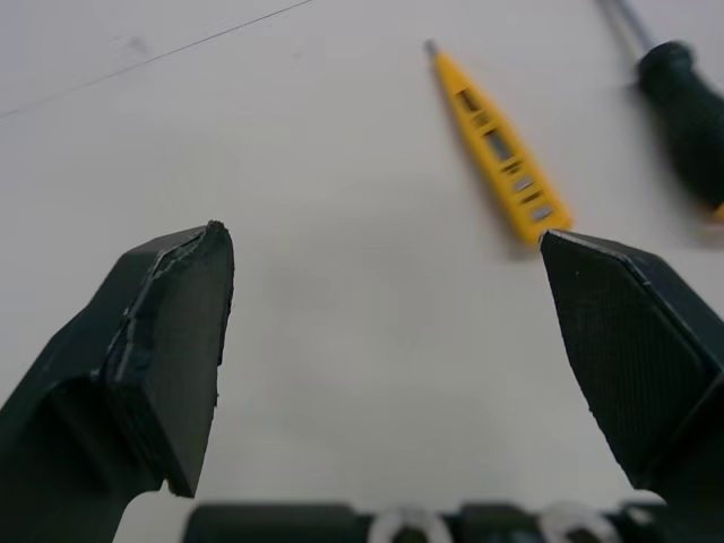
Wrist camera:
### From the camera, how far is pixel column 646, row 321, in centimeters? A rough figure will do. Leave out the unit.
6

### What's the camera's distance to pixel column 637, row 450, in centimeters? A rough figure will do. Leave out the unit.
7

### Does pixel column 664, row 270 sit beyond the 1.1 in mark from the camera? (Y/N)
Y

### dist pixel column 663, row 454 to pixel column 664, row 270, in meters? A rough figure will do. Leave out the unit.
0.03

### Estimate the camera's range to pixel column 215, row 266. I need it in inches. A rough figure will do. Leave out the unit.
3

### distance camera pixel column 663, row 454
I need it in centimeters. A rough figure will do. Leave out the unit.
6

